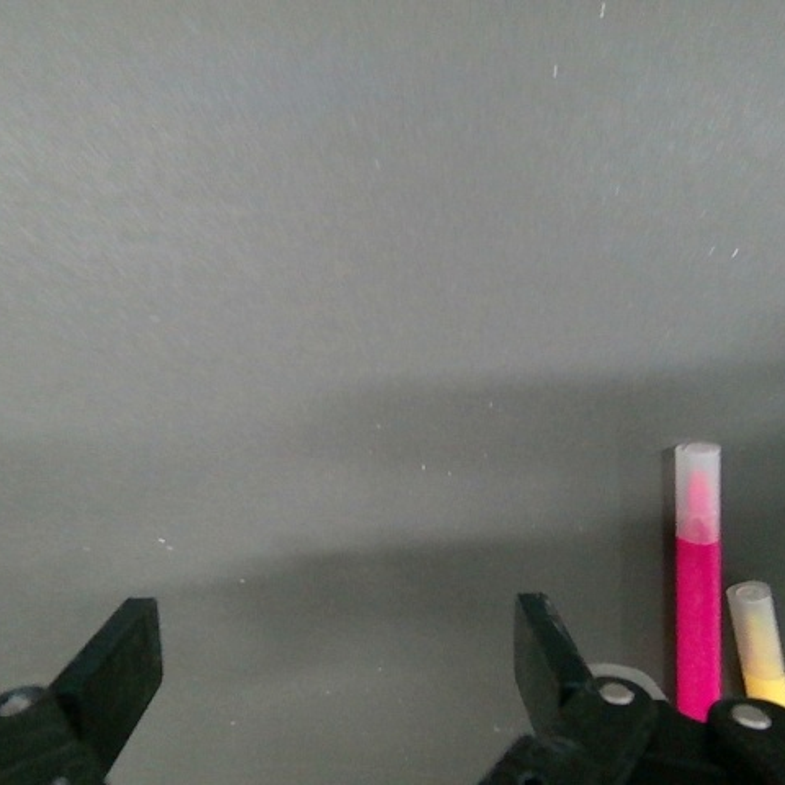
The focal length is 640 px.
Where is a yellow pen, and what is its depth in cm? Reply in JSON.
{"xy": [756, 630], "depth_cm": 24.3}
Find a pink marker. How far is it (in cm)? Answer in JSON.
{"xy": [697, 597], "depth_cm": 23.9}
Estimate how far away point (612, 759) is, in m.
0.087
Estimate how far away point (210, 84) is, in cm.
21.0
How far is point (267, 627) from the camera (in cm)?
24.6
